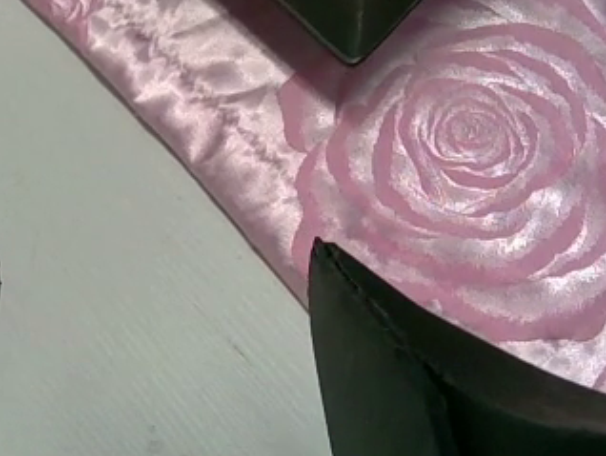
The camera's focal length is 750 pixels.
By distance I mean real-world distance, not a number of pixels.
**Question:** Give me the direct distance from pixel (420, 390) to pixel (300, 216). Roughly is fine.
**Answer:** 24 cm

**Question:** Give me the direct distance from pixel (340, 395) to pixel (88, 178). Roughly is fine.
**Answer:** 26 cm

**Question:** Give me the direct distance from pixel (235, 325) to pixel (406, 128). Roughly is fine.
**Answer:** 11 cm

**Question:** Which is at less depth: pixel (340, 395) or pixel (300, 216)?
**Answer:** pixel (340, 395)

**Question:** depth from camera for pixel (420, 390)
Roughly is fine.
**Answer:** 9 cm

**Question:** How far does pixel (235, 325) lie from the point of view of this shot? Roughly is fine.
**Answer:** 33 cm

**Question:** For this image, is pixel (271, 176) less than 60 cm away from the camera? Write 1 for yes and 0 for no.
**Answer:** 1

